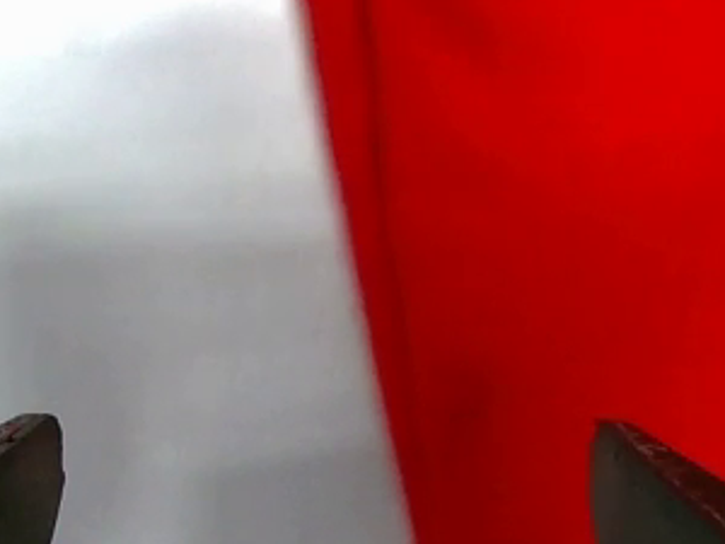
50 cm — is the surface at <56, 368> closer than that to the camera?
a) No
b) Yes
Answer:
b) Yes
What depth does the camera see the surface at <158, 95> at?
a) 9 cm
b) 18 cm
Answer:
b) 18 cm
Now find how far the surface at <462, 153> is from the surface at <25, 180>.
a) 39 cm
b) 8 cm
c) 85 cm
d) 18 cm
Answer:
b) 8 cm
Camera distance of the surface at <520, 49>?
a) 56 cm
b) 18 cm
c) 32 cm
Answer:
b) 18 cm
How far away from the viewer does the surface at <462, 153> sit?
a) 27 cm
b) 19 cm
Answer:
b) 19 cm
